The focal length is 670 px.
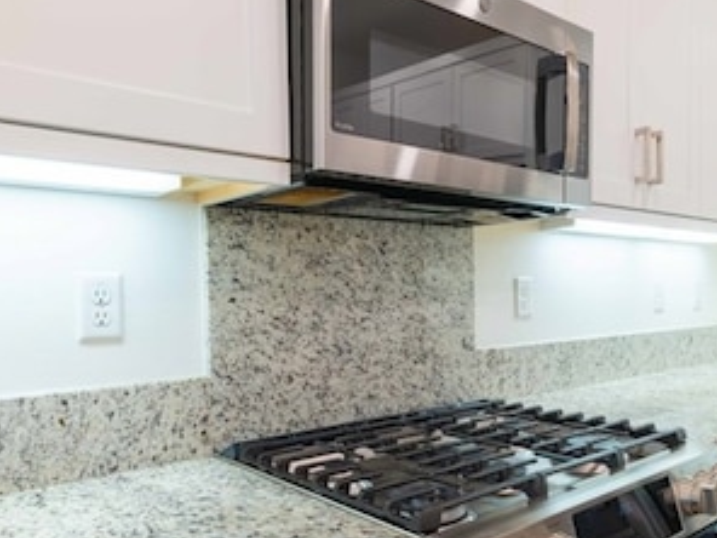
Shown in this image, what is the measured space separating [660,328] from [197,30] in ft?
6.29

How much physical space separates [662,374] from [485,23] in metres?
1.51

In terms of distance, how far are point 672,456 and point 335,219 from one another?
2.57 ft

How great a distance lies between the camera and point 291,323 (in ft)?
4.29

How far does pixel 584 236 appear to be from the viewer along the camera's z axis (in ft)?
6.50

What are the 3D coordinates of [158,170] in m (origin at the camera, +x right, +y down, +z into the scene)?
(-0.26, -0.13, 0.91)

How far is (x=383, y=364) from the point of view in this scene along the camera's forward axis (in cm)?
145

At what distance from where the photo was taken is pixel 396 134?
105 cm

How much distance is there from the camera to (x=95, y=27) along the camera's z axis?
0.85 meters

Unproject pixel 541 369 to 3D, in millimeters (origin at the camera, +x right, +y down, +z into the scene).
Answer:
(508, 280, 1796)

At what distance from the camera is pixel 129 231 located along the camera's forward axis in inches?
45.9

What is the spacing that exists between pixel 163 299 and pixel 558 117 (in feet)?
2.69

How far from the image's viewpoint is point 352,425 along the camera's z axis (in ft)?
4.36

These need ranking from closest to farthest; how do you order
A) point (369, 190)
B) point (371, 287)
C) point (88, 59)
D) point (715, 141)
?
point (88, 59), point (369, 190), point (371, 287), point (715, 141)

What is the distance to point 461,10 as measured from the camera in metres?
1.15

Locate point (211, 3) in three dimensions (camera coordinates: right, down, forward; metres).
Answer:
(-0.19, -0.36, 0.95)

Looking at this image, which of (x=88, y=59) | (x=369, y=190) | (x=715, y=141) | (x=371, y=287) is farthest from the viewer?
(x=715, y=141)

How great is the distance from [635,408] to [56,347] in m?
1.29

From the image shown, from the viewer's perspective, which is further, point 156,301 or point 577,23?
point 577,23

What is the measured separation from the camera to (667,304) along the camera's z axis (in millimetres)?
2301

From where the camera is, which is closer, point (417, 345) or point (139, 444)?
point (139, 444)

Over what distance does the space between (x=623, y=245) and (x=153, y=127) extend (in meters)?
1.67

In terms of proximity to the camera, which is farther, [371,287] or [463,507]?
[371,287]
